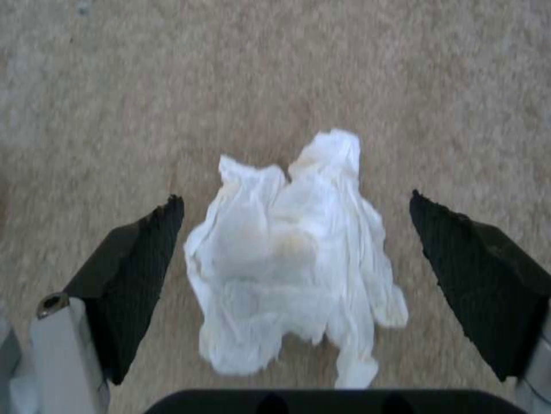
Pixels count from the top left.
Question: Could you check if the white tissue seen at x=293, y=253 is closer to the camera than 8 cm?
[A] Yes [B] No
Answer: B

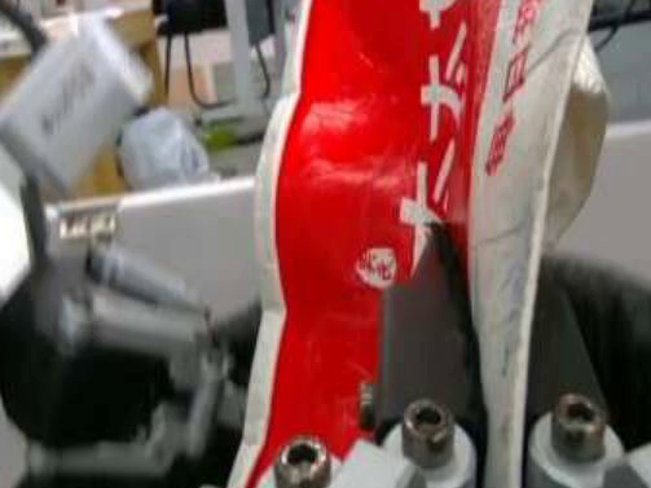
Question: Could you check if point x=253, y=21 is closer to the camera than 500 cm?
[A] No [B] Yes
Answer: B

